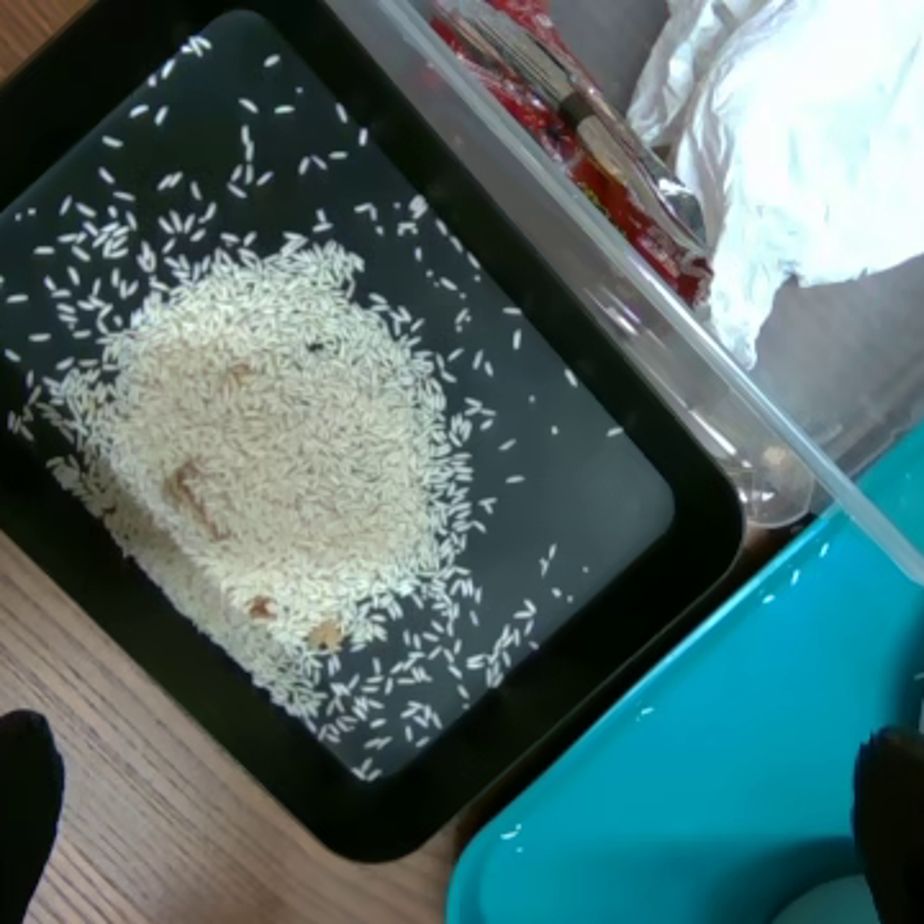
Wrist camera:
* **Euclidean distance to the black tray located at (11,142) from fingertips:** 27.2 cm.
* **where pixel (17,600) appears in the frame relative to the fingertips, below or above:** Above.
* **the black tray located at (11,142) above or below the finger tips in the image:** Above.
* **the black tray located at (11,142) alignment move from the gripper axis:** 15.0 cm left, then 4.8 cm up.
